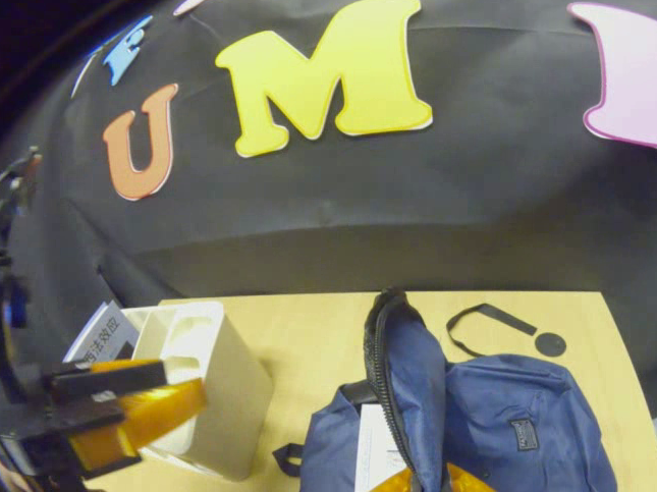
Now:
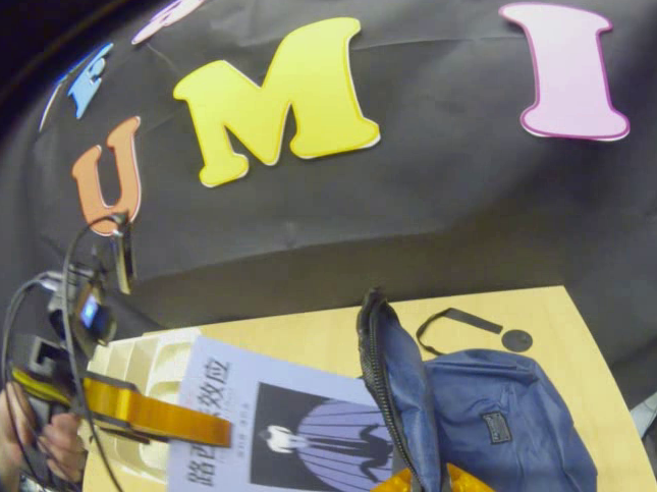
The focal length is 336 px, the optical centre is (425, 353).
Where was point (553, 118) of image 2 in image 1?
[617, 121]
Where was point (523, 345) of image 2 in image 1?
[556, 350]
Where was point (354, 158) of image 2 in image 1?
[403, 139]
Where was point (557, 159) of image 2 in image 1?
[614, 164]
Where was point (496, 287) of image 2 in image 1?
[534, 287]
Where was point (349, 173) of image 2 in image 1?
[395, 155]
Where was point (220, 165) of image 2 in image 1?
[258, 136]
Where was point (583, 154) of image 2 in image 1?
[641, 161]
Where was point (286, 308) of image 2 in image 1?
[314, 288]
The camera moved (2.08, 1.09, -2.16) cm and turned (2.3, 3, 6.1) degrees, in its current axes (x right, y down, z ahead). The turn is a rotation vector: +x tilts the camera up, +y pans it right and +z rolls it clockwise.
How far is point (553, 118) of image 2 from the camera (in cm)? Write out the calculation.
In image 1: (617, 121)
Lens distortion: too large to triangulate
Depth ~ 35.7 cm
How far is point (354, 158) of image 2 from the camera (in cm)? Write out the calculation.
In image 1: (403, 139)
Lens distortion: too large to triangulate
Depth ~ 44.2 cm
